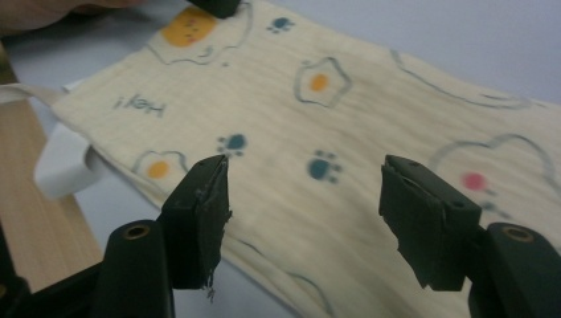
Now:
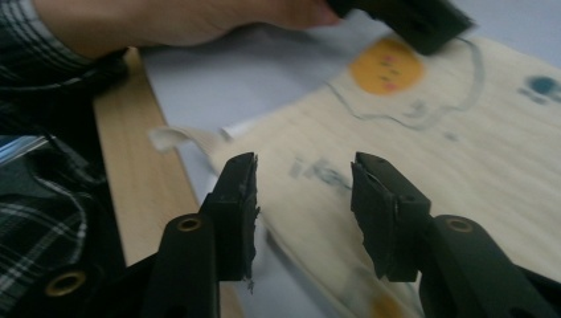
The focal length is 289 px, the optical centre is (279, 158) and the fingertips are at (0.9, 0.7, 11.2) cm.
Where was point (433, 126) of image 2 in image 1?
[216, 60]
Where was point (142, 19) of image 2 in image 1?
out of view
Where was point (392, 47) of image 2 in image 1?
[193, 13]
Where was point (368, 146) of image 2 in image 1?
[170, 80]
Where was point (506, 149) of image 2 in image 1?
[256, 65]
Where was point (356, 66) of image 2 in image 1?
[167, 30]
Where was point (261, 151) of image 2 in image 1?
[93, 96]
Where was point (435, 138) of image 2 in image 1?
[216, 67]
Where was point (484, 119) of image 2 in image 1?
[247, 50]
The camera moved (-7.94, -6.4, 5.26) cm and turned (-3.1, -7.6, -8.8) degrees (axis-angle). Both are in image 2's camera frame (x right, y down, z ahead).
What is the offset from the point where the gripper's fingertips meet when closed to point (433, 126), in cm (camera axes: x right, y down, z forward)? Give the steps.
Same point in image 1: (216, 60)
Lens distortion: small
Without the rotation = (216, 60) rotated by (3.1, 7.6, 8.8) degrees = (271, 38)
Shift in x = 271 − 433 = -162 px
Pixels from centre = 271 − 279 = -8 px
Depth = (focal length × move right − pixels from centre × move ahead) / shift = (289 × (-7.94) − (-8) × 5.26) / (-162) = (-2294.66 − (-42.08)) / (-162) = -2252.58 / (-162) = 13.9 cm
Right of the camera = (x − centre x) × depth / focal length = (433 − 279) × 13.9 / 289 = 7.4 cm
Down from the camera = (y − centre y) × depth / focal length = (126 − 158) × 13.9 / 289 = -1.5 cm
From the fingertips = (right, down, depth) − fingertips = (7.4, -1.5, 13.9) − (0.9, 0.7, 11.2) = (6.5, -2.2, 2.7) cm
Would closing now pinch that exact spot? no
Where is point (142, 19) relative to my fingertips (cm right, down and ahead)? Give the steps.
Same point in image 1: out of view, so can't triangulate
Estimated depth ≈ 16.3 cm
Right of the camera ≈ -7.9 cm
Down from the camera ≈ -8.0 cm
From the fingertips = (right, down, depth) − fingertips = (-7.9, -8.0, 16.3) − (0.9, 0.7, 11.2) = (-8.8, -8.7, 5.1) cm
Would closing now pinch that exact spot? no
